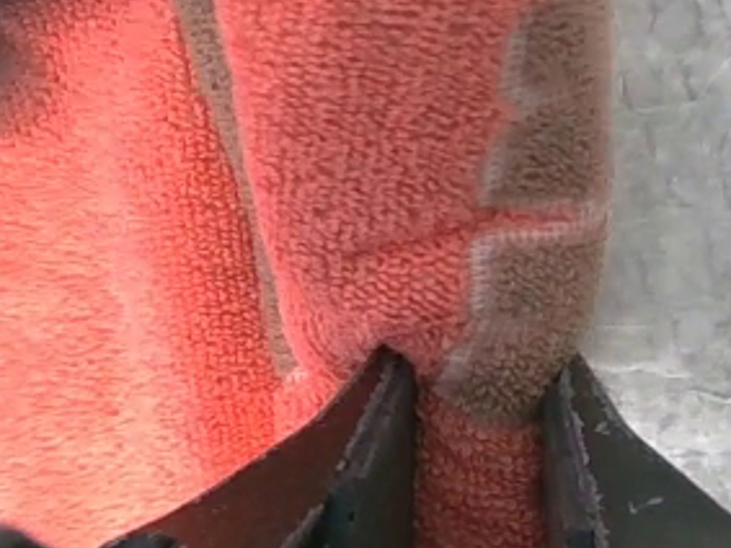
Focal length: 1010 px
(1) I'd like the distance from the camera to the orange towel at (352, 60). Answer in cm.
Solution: Approx. 12.4 centimetres
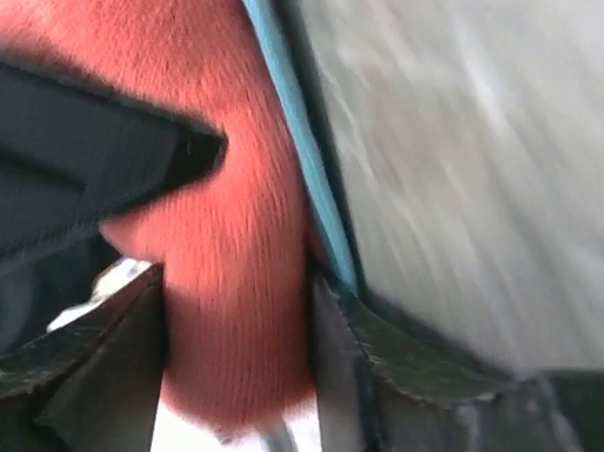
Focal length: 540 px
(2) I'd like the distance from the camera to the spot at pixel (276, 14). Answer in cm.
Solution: Approx. 12.5 centimetres
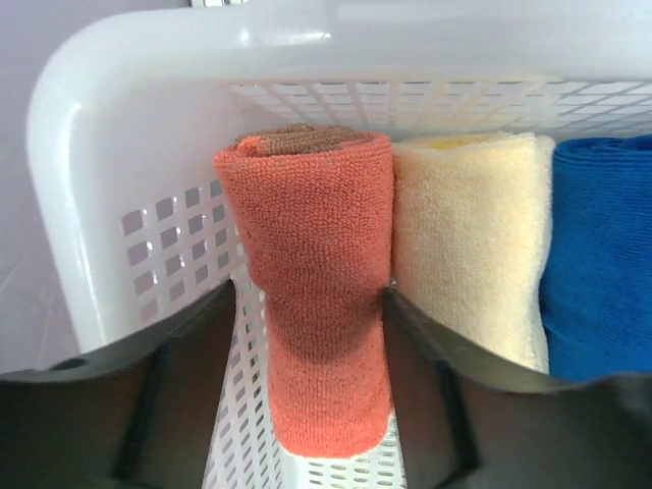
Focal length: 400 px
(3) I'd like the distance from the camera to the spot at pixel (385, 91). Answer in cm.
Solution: Approx. 10.7 centimetres
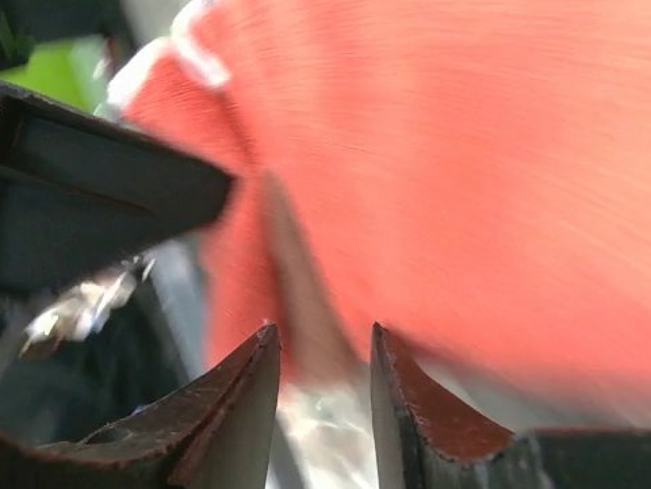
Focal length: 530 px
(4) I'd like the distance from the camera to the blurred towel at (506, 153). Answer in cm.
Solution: Approx. 9.9 centimetres
